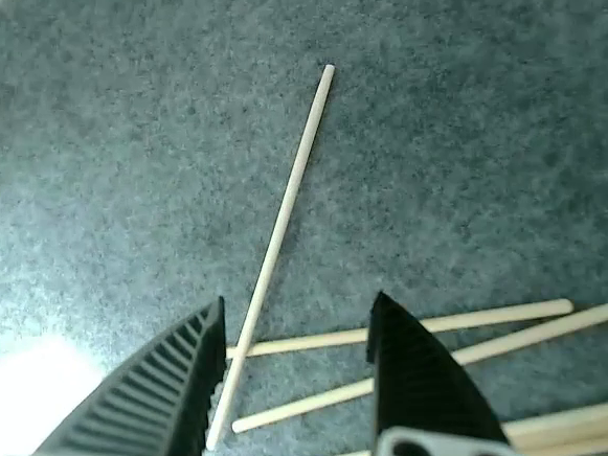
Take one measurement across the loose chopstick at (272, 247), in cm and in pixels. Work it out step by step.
True size ~ 20.1 cm
Endpoints: (209, 449), (331, 65)
Size in the image = sqrt((331 - 209)**2 + (449 - 65)**2) = 403 px
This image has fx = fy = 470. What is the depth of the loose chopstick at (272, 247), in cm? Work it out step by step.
Depth = focal length * true size / size in the image = 470 * 20.1 / 403 = 23.4 cm
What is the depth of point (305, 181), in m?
0.23
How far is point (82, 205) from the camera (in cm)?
27.5
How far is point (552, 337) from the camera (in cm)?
19.4
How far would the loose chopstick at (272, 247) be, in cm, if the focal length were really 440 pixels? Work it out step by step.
Depth = focal length * true size / size in the image = 440 * 20.1 / 403 = 21.9 cm
